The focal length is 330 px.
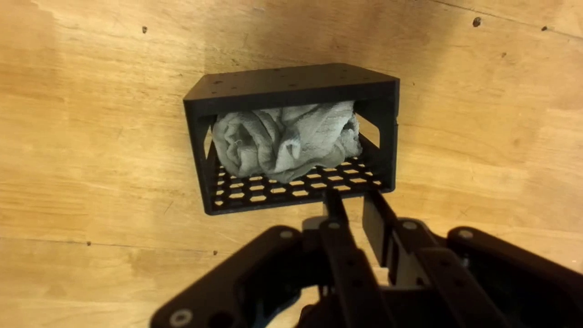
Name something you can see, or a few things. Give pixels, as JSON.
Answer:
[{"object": "black box", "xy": [292, 85]}]

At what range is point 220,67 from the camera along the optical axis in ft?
1.039

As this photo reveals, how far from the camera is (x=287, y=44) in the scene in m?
0.318

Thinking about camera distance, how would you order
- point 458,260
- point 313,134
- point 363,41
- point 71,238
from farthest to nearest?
1. point 71,238
2. point 363,41
3. point 313,134
4. point 458,260

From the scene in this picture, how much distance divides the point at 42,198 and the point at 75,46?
0.158m

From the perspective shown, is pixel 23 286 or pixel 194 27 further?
pixel 23 286

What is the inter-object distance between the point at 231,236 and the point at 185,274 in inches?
2.89

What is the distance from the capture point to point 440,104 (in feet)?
1.191

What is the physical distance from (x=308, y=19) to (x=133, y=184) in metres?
0.240

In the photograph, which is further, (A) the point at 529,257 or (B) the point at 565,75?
(B) the point at 565,75

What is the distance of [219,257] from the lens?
39.2 centimetres

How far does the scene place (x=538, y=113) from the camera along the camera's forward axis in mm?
384

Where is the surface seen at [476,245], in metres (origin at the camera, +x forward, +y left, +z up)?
(0.114, -0.063, -0.027)

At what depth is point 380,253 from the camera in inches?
5.85

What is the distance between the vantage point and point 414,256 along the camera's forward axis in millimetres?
107

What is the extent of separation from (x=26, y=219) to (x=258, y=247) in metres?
0.350

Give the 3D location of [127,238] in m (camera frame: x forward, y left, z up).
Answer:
(0.367, 0.181, -0.080)

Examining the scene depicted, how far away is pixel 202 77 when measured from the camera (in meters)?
0.305
